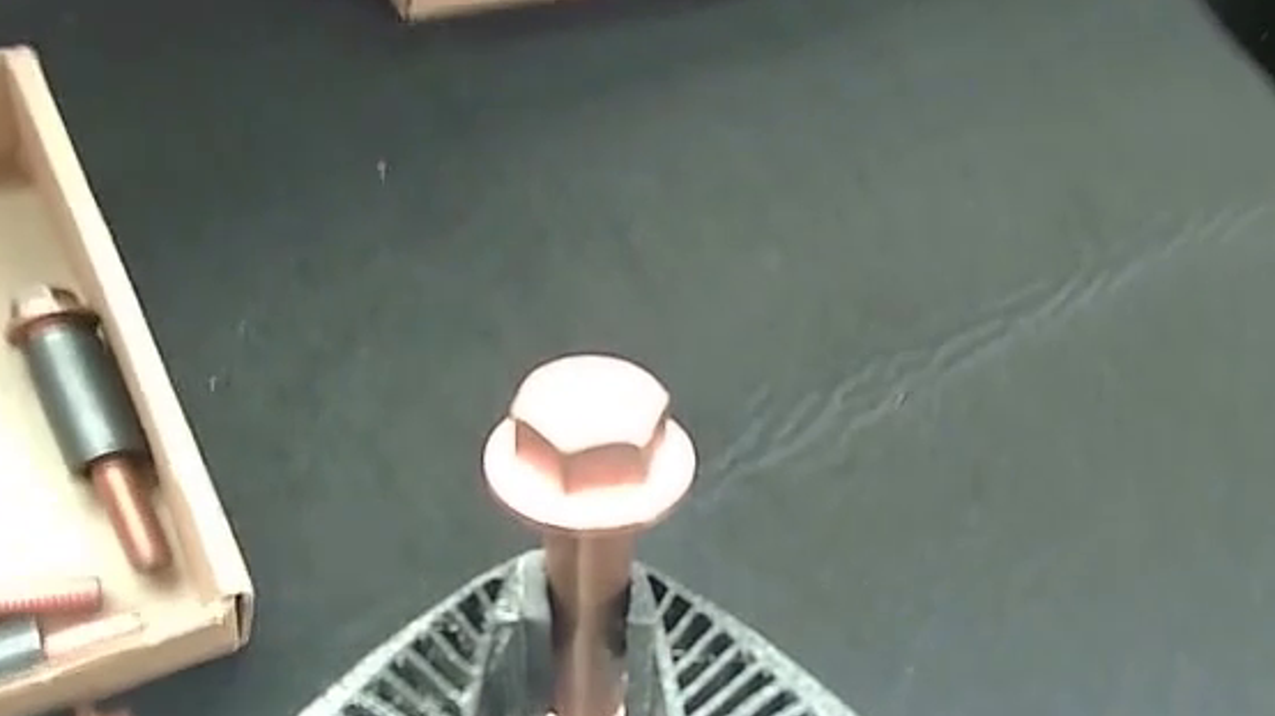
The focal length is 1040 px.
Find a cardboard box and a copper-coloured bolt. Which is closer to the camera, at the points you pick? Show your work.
Cardboard box: at (31, 229), depth ≈ 33.5 cm
Copper-coloured bolt: at (51, 325), depth ≈ 28.9 cm
Comparison: 28.9 < 33.5
Closer to the camera: copper-coloured bolt
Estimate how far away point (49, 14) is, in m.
0.40
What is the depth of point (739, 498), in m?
0.35
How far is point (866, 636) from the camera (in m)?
0.33
